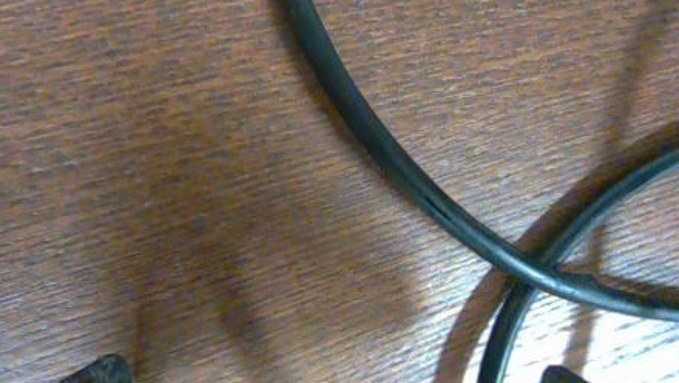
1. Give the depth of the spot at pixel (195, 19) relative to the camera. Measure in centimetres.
10.4 centimetres
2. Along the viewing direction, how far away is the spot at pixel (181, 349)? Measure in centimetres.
10.7 centimetres
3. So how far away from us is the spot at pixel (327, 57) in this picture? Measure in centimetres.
10.5 centimetres
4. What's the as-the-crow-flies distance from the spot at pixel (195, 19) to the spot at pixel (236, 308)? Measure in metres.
0.061 metres
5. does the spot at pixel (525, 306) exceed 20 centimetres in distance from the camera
no
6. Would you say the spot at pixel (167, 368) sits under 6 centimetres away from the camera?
no
